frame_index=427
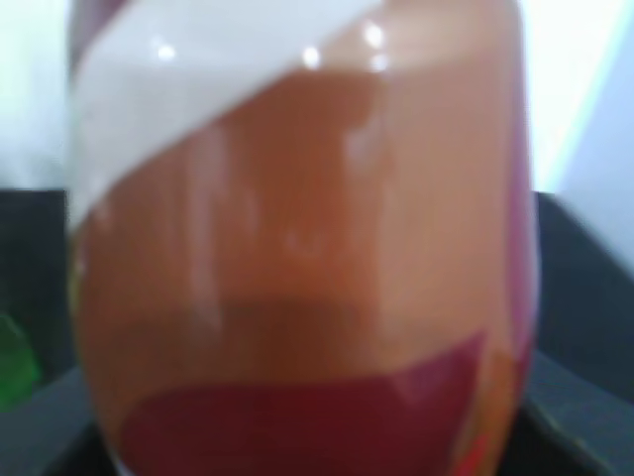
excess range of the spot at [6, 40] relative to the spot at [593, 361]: 111 millimeters
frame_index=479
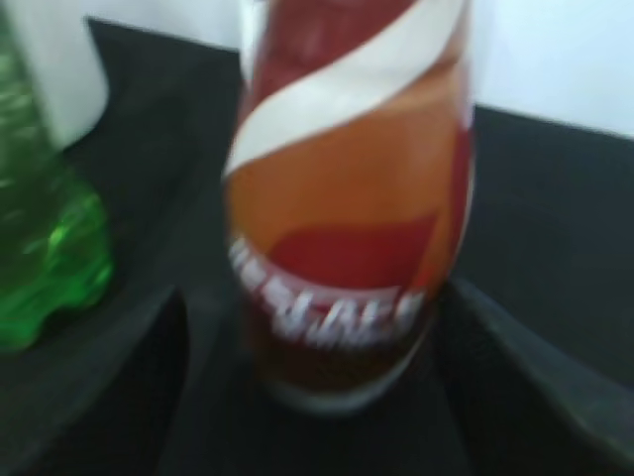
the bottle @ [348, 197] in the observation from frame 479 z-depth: 85 millimeters
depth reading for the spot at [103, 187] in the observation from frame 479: 226 millimeters
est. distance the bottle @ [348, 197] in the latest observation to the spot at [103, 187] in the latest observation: 175 millimeters
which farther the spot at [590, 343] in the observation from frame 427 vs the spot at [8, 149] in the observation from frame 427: The spot at [8, 149] in the observation from frame 427
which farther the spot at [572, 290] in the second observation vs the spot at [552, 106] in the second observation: The spot at [552, 106] in the second observation
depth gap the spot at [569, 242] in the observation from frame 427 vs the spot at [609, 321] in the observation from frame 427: 59 millimeters
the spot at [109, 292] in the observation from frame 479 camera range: 183 millimeters
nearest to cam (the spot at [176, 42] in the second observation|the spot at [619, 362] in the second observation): The spot at [619, 362] in the second observation
